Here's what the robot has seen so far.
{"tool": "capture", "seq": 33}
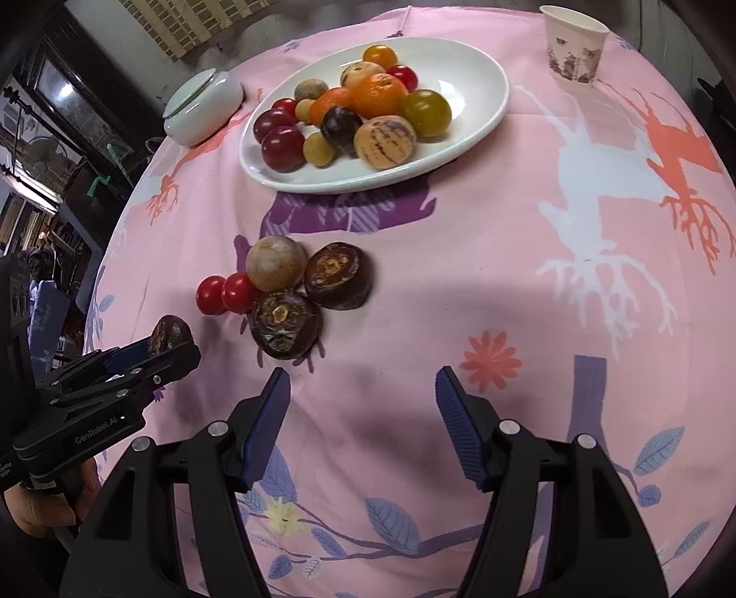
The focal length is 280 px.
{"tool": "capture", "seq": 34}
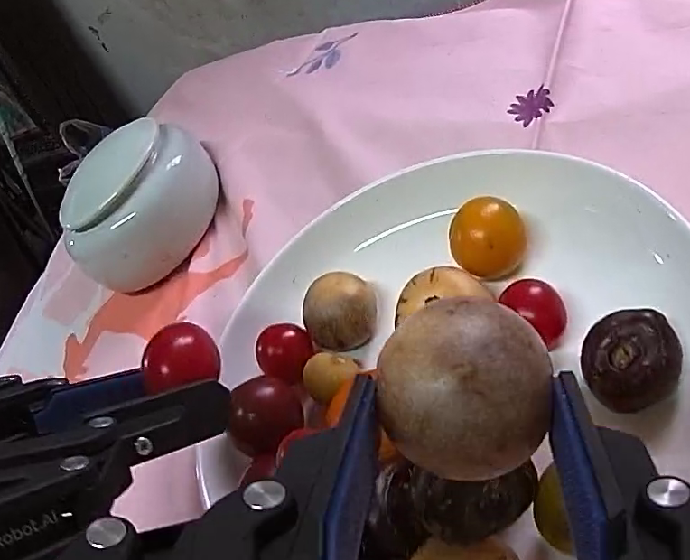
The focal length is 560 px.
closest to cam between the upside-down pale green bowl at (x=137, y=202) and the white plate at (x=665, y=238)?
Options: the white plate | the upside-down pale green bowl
the white plate
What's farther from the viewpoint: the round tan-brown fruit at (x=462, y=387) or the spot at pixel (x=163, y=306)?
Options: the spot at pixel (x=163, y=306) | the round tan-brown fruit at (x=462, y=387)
the spot at pixel (x=163, y=306)
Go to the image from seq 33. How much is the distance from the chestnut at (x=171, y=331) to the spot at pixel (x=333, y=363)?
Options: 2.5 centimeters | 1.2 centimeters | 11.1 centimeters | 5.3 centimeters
11.1 centimeters
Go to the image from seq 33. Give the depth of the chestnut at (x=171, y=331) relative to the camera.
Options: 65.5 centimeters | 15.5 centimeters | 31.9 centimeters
15.5 centimeters
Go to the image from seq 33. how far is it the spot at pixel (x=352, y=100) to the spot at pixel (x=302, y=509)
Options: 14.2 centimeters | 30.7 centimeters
30.7 centimeters
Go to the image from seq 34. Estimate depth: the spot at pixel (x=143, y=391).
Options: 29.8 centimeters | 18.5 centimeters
18.5 centimeters
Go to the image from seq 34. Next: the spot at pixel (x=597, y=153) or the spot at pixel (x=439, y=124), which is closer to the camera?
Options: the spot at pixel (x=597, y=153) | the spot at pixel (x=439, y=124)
the spot at pixel (x=597, y=153)
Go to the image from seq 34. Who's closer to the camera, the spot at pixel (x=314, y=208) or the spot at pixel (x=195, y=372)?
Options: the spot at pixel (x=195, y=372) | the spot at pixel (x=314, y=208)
the spot at pixel (x=195, y=372)
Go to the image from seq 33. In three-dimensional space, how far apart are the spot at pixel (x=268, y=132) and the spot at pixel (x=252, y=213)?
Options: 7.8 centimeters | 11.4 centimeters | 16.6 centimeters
7.8 centimeters
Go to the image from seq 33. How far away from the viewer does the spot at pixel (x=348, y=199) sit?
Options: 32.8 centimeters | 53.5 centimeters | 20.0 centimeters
20.0 centimeters
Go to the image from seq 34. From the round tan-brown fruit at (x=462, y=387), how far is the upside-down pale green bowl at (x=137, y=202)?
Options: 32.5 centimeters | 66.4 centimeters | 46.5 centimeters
32.5 centimeters
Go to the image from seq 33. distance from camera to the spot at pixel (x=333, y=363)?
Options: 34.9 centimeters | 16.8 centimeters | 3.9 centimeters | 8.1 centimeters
16.8 centimeters
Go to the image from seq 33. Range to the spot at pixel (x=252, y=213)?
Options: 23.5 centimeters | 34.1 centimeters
23.5 centimeters
